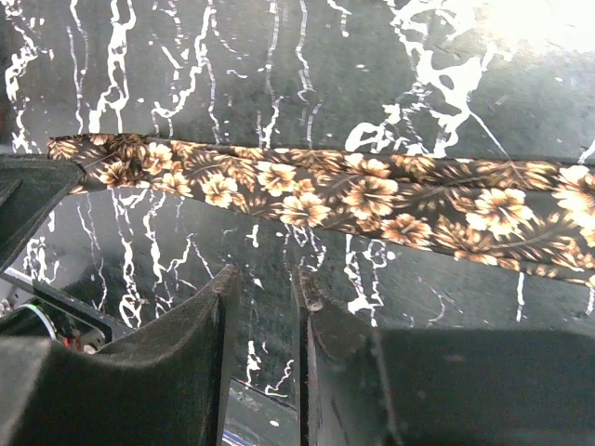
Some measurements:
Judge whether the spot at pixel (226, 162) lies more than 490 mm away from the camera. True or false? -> false
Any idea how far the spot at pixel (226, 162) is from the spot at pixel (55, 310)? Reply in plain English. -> I'd say 301 mm.
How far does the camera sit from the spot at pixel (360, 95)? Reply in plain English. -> It's roughly 211 mm from the lens.
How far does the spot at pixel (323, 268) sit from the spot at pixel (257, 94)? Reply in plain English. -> I'd say 113 mm.
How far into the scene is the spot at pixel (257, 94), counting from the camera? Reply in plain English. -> Looks like 237 mm.
